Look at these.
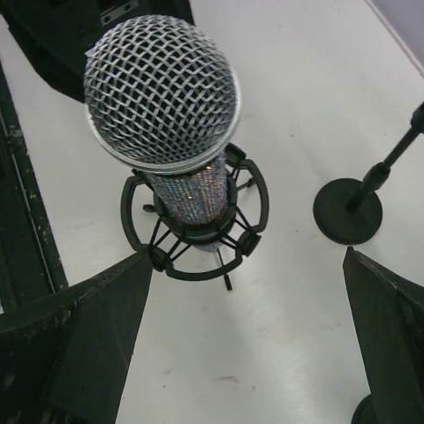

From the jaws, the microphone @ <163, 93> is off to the left as seen in the photo.
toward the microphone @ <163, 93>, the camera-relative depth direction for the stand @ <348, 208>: closer
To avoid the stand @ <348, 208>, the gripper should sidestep left.
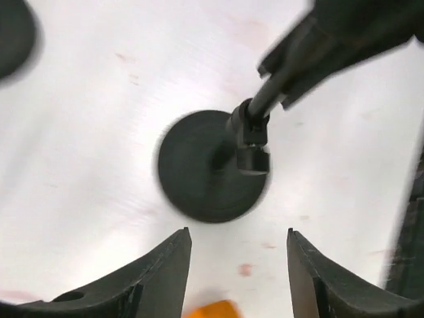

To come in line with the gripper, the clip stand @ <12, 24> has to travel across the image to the right.
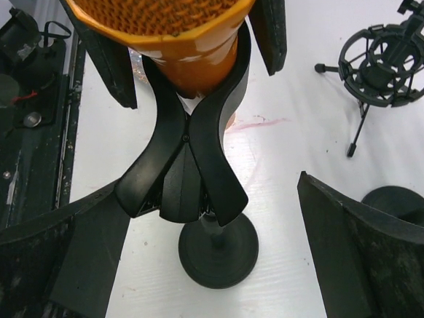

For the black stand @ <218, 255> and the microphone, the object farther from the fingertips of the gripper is the black stand.
